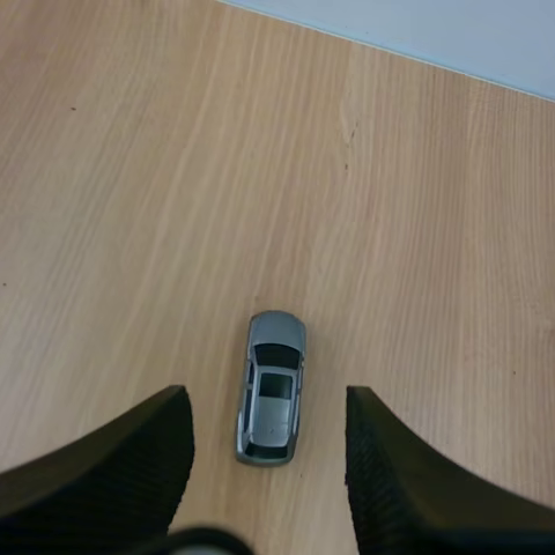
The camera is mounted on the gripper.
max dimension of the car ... 67 millimeters
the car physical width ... 25 millimeters
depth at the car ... 188 millimeters
